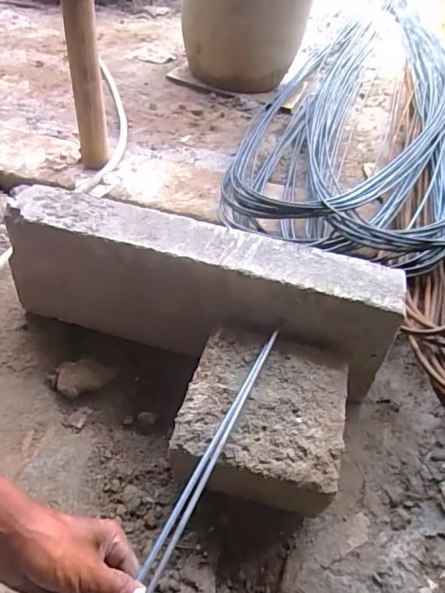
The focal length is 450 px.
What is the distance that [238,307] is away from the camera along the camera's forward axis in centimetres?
63.8

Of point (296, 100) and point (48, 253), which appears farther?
point (296, 100)

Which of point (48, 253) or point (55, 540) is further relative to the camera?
point (48, 253)

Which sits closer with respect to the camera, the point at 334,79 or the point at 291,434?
the point at 291,434

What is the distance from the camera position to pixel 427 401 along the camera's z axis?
721mm

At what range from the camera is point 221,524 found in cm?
57.3

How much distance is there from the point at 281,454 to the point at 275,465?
1.6 cm

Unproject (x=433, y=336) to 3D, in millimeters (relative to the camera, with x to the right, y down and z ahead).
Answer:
(310, 59, 654)

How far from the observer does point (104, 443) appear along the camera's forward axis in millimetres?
626

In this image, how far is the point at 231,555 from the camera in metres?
0.562

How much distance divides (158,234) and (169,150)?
744mm

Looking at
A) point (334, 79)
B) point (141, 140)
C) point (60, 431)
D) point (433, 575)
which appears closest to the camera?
point (433, 575)

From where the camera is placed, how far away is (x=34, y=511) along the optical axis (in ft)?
1.243

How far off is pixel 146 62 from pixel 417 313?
5.245ft

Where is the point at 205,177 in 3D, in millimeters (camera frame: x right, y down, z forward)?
(-44, -306, 1148)

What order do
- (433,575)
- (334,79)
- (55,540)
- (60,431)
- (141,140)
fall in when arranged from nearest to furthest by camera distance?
1. (55,540)
2. (433,575)
3. (60,431)
4. (141,140)
5. (334,79)

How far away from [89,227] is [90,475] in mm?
338

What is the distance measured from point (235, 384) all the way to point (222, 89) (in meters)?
1.445

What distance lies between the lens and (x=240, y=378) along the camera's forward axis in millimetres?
580

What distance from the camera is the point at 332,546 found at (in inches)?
21.87

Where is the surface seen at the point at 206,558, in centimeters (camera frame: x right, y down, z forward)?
(-2.0, 31.7, 53.9)

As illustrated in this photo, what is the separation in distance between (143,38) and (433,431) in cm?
202.3

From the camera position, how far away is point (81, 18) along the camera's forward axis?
2.882 ft
